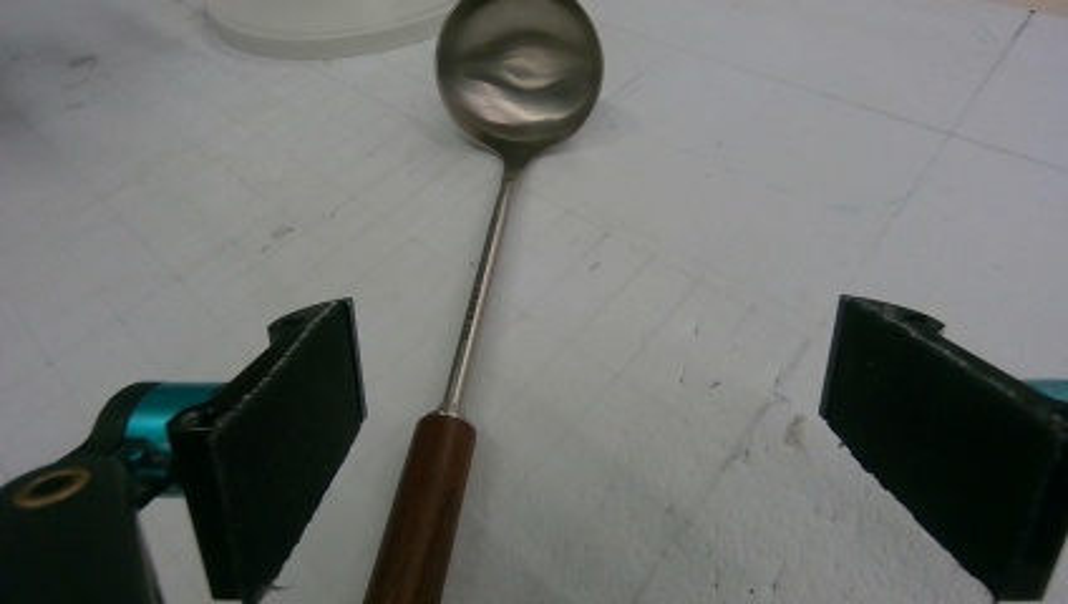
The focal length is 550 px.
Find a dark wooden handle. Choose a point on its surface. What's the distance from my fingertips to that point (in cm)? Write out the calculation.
Where the fingertips would meet: pixel (576, 333), depth ≈ 11.2 cm
Dark wooden handle: pixel (421, 512), depth ≈ 13.5 cm
Ahead = object depth - fingertip depth = 13.5 - 11.2 = 2.3 cm
Right of the fingertips ≈ -3.6 cm
Down from the fingertips ≈ 4.5 cm
Distance = √(ahead² + right² + down²) = √(2.3² + (-3.6)² + 4.5²) = 6.2 cm
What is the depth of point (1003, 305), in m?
0.170
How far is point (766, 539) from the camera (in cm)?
13.4
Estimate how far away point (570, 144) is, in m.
0.240
